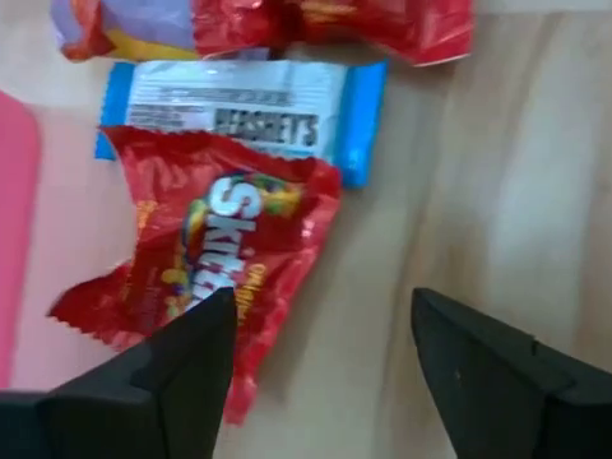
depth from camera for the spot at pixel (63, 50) 13.3 cm
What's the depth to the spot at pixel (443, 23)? 10.8 cm
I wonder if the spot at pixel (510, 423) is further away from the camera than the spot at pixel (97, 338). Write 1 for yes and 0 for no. 0
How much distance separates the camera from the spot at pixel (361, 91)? 11.0 cm
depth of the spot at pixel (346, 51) 12.1 cm
